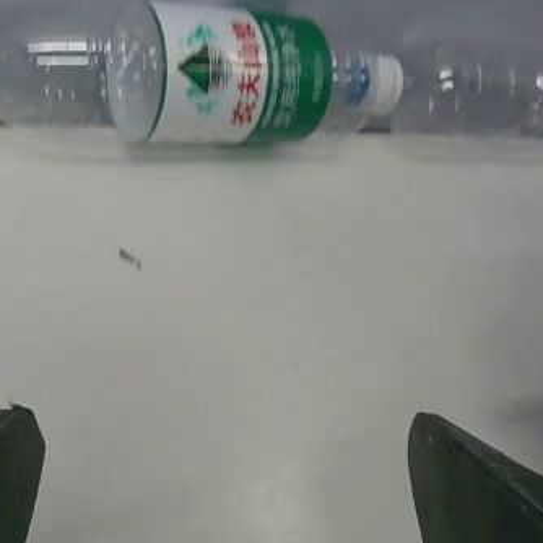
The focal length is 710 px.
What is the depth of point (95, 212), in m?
0.32
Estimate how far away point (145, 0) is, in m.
0.33
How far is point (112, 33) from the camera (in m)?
0.29
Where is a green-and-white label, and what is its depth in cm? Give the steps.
Location: (251, 64)
Edges: (238, 142), (243, 10)
Apparent size = sqrt((243 - 238)^2 + (142 - 10)^2) = 132 px
Actual size ≈ 5.8 cm
Distance from the camera = focal length * actual size / apparent size = 710 * 5.8 / 132 = 31.2 cm
